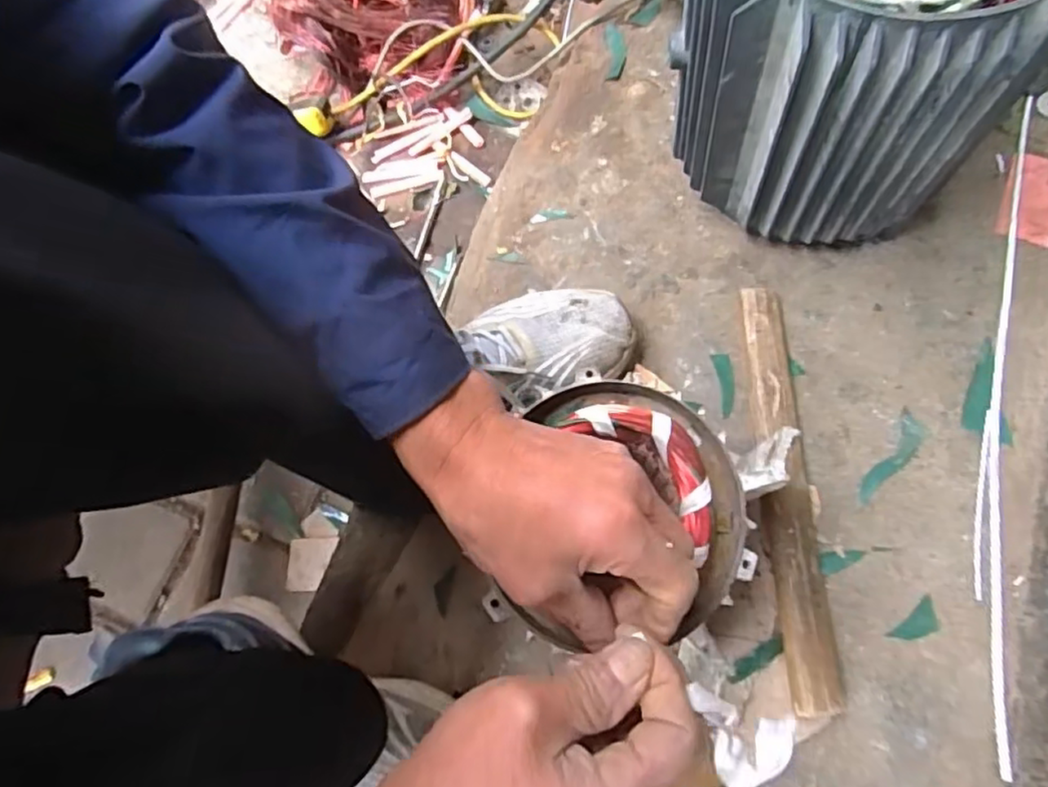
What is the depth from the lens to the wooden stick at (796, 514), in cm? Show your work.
Edge pixels: (748, 287), (823, 727)
Real size parallel to the image plane: about 35.0 cm
Size in the image = sqrt((823 - 748)^2 + (727 - 287)^2) = 446 px
Focal length: about 650 px
Distance = focal length * real size / size in the image = 650 * 35.0 / 446 = 51.0 cm
